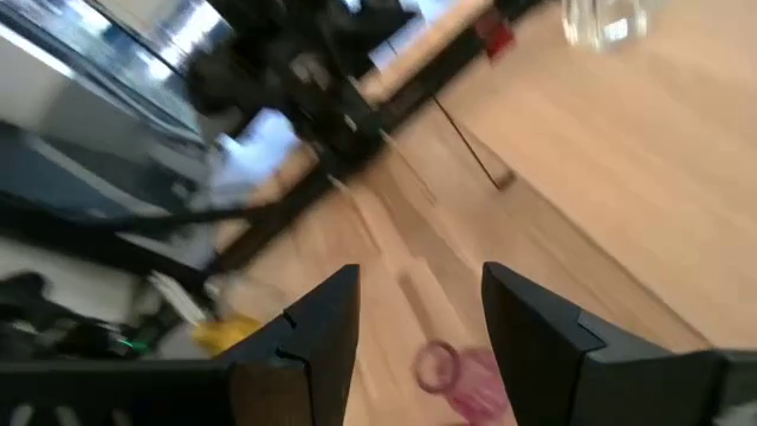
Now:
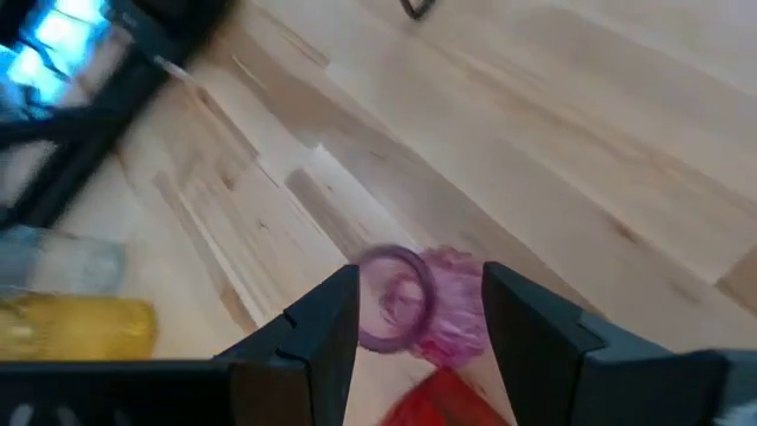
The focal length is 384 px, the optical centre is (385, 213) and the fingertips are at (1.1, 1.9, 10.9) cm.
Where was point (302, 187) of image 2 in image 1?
[406, 283]
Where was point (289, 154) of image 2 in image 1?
[401, 258]
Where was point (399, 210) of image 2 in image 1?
[465, 316]
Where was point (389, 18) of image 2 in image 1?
[482, 184]
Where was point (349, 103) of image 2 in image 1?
[446, 235]
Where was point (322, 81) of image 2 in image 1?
[431, 215]
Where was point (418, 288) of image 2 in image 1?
[453, 366]
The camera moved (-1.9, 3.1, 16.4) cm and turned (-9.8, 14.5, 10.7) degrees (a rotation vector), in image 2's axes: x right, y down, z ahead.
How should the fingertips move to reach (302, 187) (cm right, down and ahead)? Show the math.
In image 1: (406, 283)
Lens distortion: small
With the camera's turn undone = (406, 283) rotated by (9.8, -14.5, -10.7) degrees = (315, 221)
Parallax in y = 221 - 187 = 34 px
Pixels from centre = 221 - 213 = 8 px
Depth = (focal length * move down - pixels from centre * move ahead) / parallax = (384 * 3.1 - 8 * 16.4) / 34 = (1190.4 - 131.2) / 34 = 1059.2 / 34 = 31.2 cm
Right of the camera = (x - centre x) * depth / focal length = (302 - 385) * 31.2 / 384 = -6.7 cm
Down from the camera = (y - centre y) * depth / focal length = (187 - 213) * 31.2 / 384 = -2.1 cm
Offset = (right, down, depth) - fingertips = (-6.7, -2.1, 31.2) - (1.1, 1.9, 10.9) = (-7.8, -4.0, 20.3) cm
Between the fingers? no
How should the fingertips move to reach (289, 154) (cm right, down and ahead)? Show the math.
In image 1: (401, 258)
Lens distortion: small
With the camera's turn undone = (401, 258) rotated by (9.8, -14.5, -10.7) degrees = (305, 198)
Parallax in y = 198 - 154 = 44 px
Pixels from centre = 198 - 213 = -15 px
Depth = (focal length * move down - pixels from centre * move ahead) / parallax = (384 * 3.1 - (-15) * 16.4) / 44 = (1190.4 - (-246)) / 44 = 1436.4 / 44 = 32.6 cm
Right of the camera = (x - centre x) * depth / focal length = (289 - 385) * 32.6 / 384 = -8.2 cm
Down from the camera = (y - centre y) * depth / focal length = (154 - 213) * 32.6 / 384 = -5.0 cm
Offset = (right, down, depth) - fingertips = (-8.2, -5.0, 32.6) - (1.1, 1.9, 10.9) = (-9.3, -6.9, 21.7) cm
Between the fingers? no
